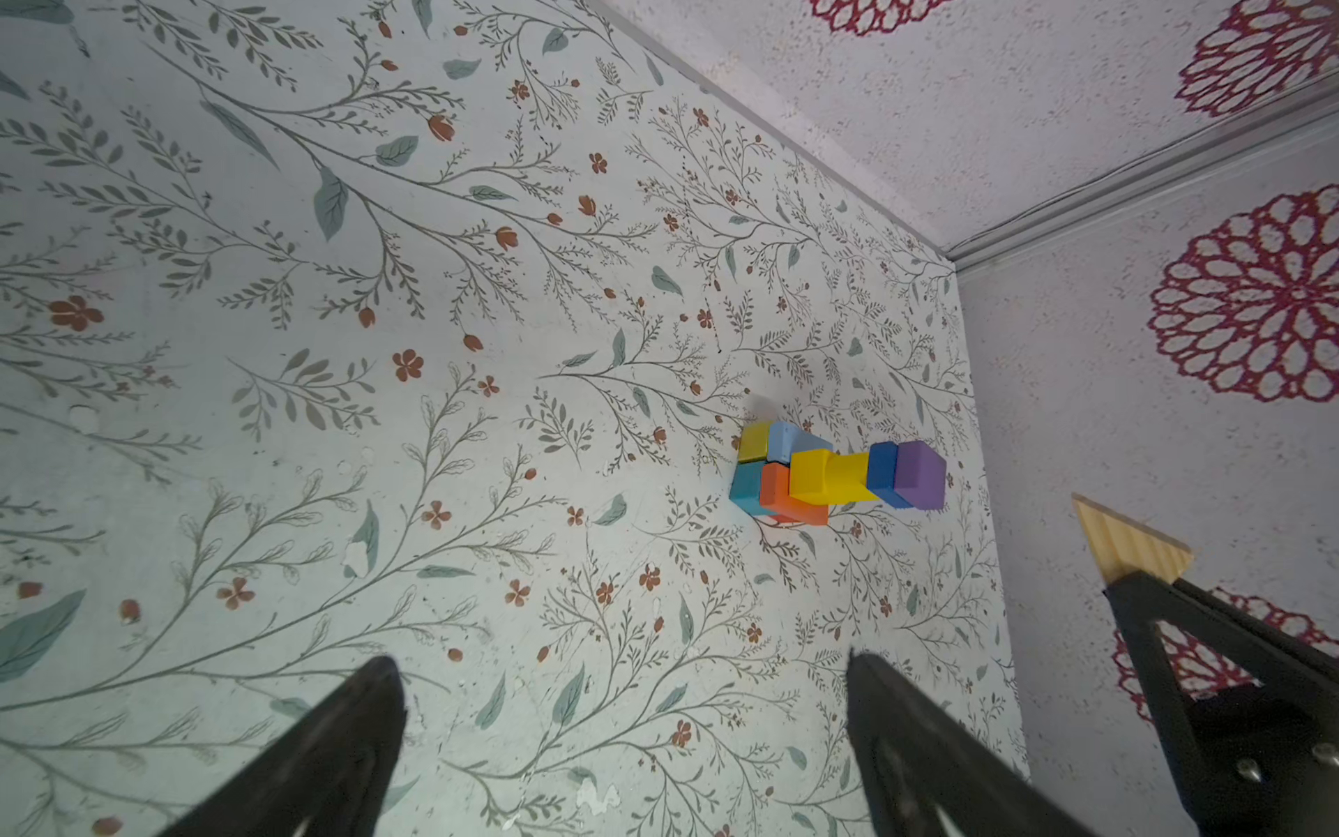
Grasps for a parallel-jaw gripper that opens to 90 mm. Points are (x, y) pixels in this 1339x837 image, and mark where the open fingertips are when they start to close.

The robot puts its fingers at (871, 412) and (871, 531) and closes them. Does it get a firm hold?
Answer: Yes

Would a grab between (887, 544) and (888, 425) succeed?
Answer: Yes

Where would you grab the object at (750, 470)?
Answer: [[877, 518], [878, 432]]

